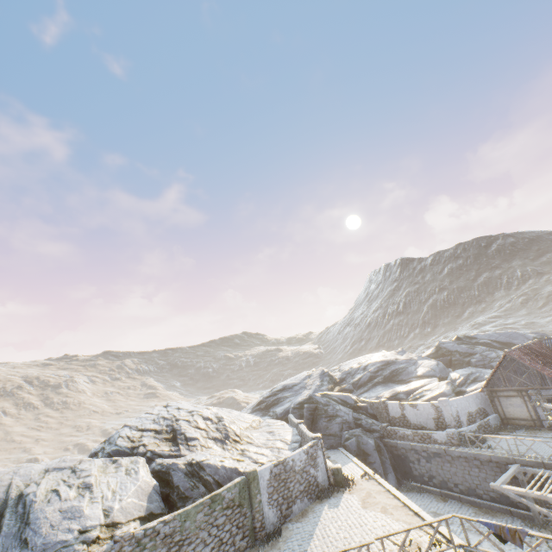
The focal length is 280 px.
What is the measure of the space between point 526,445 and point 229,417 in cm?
2347

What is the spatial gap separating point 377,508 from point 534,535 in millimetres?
7448

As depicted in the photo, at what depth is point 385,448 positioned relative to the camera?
83.6 ft

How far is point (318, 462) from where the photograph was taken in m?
18.4

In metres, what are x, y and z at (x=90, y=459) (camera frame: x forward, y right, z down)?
(16.19, -10.85, 10.75)

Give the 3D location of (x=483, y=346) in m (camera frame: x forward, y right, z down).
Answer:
(40.16, 30.18, 10.23)

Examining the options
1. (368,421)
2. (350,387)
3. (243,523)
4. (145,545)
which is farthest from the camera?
(350,387)

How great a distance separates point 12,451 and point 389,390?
99.4 meters

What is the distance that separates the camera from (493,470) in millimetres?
18672

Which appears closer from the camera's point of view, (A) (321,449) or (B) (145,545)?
(B) (145,545)

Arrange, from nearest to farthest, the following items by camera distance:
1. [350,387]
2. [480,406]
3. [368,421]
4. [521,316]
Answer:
1. [480,406]
2. [368,421]
3. [350,387]
4. [521,316]

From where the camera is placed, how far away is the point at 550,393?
68.0 feet

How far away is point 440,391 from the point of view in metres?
27.5

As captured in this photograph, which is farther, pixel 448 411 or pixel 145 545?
pixel 448 411

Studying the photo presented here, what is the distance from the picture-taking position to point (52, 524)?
37.6 feet

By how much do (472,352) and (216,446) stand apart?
37185mm

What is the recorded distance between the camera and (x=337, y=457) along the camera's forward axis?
23688 mm

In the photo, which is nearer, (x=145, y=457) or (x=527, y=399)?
(x=145, y=457)

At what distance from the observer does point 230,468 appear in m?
16.8

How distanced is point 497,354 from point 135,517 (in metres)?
44.0

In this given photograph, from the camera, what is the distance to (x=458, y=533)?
55.3ft

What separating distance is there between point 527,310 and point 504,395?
69029mm

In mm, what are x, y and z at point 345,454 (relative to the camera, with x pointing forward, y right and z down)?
(23766, 5979, 15336)
